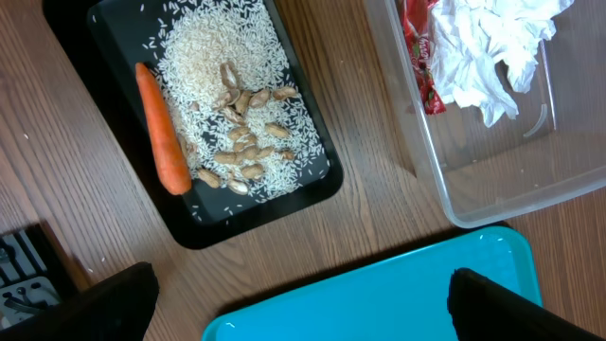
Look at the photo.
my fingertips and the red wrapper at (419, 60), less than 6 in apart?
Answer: No.
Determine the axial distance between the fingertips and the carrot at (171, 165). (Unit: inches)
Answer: 8.2 in.
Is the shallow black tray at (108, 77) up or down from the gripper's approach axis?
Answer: Up.
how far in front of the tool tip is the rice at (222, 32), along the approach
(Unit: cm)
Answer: 25.4 cm.
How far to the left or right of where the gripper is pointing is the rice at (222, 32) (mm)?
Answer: 80 mm left.
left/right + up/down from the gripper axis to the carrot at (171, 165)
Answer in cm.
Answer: 13.3 cm left; 5.8 cm down.
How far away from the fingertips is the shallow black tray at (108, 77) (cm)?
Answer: 31.1 cm.
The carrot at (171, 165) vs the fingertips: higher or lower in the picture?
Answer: Higher.
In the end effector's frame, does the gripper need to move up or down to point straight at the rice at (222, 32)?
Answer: Up.
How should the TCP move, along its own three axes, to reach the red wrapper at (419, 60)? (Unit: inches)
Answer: 4.0 in right; 1.6 in up; 8.6 in forward.
